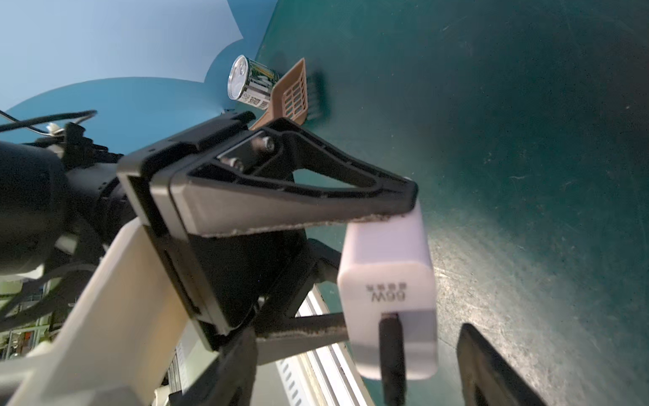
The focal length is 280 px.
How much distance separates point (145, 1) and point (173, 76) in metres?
0.130

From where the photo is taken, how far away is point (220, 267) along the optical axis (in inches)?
5.00

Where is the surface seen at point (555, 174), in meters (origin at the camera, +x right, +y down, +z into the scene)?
(0.175, -0.020, 0.198)

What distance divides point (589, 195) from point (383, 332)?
0.198 m

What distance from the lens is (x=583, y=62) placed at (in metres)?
0.188

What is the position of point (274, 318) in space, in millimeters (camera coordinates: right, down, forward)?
(-23, 50, 141)

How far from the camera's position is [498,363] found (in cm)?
7.8

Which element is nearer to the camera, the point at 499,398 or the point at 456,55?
the point at 499,398

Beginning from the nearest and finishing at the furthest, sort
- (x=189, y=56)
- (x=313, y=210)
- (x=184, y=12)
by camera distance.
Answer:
(x=313, y=210) → (x=184, y=12) → (x=189, y=56)

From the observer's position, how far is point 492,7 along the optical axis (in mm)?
241

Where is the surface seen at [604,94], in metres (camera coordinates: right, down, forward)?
(0.198, -0.071, 0.178)

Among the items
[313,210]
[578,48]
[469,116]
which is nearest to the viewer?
[313,210]

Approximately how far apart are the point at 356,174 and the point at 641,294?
0.199 meters

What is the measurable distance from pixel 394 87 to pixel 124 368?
31.7 centimetres

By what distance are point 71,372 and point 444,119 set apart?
289mm

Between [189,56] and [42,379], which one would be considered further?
[189,56]

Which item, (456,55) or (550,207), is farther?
(456,55)

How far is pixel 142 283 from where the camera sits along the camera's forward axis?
0.385 ft

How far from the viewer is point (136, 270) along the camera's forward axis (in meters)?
0.115

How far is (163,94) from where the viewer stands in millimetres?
624

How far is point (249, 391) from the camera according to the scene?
10.1cm

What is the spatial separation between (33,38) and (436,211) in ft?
2.212

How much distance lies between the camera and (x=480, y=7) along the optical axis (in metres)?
0.249
